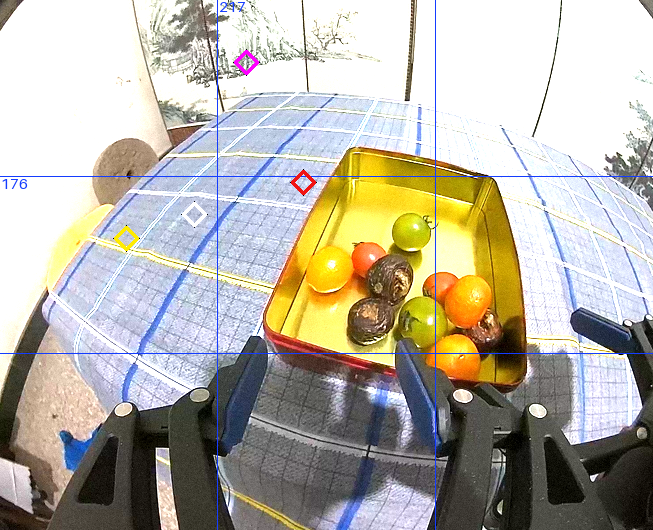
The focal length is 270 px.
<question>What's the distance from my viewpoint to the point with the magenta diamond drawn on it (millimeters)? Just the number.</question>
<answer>976</answer>
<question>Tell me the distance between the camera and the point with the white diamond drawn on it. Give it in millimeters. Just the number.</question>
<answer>304</answer>
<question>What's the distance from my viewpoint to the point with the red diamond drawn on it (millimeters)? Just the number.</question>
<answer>331</answer>
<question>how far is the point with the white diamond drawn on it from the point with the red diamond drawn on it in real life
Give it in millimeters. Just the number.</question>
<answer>142</answer>
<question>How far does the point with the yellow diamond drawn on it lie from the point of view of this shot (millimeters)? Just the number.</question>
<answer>289</answer>
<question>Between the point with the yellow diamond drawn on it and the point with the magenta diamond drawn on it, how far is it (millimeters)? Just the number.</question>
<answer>1153</answer>
